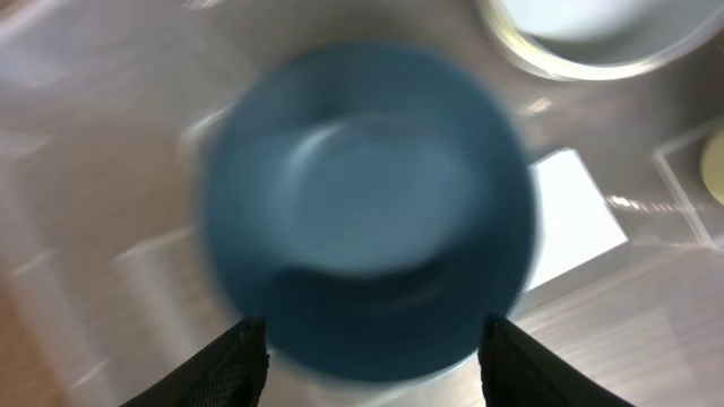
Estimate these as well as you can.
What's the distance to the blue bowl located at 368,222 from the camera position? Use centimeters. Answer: About 22.8 cm from the camera.
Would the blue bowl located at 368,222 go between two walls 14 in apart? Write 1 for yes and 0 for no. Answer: 1
